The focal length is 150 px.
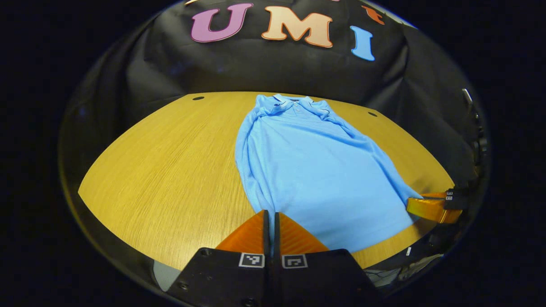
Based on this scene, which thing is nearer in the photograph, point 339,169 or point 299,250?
point 299,250

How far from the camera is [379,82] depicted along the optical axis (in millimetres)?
541

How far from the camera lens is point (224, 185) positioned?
0.179m

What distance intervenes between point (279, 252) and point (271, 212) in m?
0.078

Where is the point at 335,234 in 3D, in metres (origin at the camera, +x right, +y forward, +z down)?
(0.070, 0.128, 0.103)

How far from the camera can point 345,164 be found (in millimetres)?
229

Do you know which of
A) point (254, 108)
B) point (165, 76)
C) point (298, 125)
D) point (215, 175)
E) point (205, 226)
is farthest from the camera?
point (165, 76)

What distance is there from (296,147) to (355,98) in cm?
65.4

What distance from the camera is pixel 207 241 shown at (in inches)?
4.39

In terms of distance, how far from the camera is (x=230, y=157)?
228mm

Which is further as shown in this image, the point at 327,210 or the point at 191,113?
the point at 191,113

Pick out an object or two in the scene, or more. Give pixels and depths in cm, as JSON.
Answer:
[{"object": "light blue polo shirt", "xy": [315, 168], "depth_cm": 21.6}, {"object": "wooden desk", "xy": [165, 173], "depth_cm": 18.0}]

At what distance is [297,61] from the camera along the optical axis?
53.4 cm

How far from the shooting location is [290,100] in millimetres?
493

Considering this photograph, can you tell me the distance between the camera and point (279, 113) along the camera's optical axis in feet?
1.258

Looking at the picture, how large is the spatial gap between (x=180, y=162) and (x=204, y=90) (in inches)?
22.96

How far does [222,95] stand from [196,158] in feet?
1.529

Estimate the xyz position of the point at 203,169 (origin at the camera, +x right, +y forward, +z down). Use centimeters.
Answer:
(-10.4, 19.7, 2.8)
